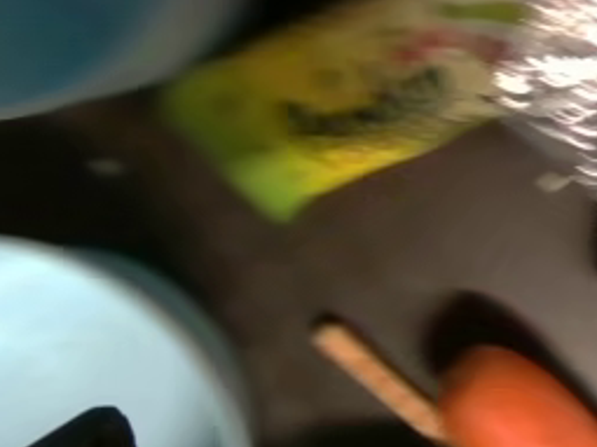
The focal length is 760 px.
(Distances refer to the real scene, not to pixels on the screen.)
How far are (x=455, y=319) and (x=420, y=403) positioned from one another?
2.5 cm

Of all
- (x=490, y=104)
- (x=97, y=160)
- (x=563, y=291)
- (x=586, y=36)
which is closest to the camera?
(x=586, y=36)

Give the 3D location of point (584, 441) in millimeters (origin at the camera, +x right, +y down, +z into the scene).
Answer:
(69, 53, 179)

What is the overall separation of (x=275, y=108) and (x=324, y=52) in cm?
2.1

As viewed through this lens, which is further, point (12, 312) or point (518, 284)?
point (12, 312)

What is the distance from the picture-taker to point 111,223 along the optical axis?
0.722 ft

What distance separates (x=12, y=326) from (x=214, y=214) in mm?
64

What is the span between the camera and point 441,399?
7.45 inches

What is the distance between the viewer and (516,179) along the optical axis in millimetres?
196

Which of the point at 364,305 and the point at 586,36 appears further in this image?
the point at 364,305

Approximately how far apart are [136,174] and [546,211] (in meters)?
0.111

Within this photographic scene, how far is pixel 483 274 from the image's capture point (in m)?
0.202

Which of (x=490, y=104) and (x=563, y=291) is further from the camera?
(x=563, y=291)

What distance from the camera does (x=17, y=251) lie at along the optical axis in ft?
0.593

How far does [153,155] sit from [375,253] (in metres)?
0.065

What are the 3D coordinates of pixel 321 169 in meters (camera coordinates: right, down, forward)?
(0.007, -0.014, 0.195)

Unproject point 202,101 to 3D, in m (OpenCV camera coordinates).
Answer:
(-0.021, -0.028, 0.177)

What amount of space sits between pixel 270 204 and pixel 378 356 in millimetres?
50

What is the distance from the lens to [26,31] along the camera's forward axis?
0.500ft

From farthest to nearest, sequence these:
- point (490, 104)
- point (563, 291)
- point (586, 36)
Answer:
point (563, 291), point (490, 104), point (586, 36)

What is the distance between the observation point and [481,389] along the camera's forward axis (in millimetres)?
181

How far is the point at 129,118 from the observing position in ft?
0.704

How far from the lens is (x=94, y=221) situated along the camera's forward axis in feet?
0.725
